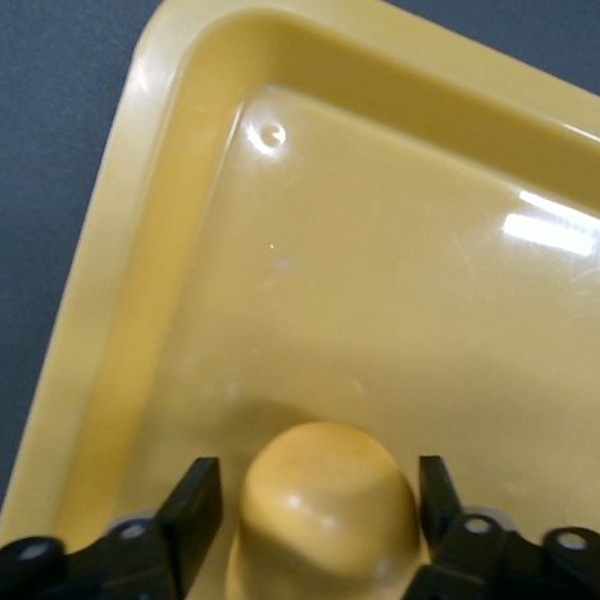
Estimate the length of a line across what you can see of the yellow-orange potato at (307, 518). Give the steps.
Actual size ≈ 5.1 cm
Opposite edges: (239, 518), (418, 518)
Size in the image = 418 − 239 = 179 px
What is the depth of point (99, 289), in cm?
14.0
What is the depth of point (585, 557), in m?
0.099
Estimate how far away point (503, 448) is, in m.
0.190
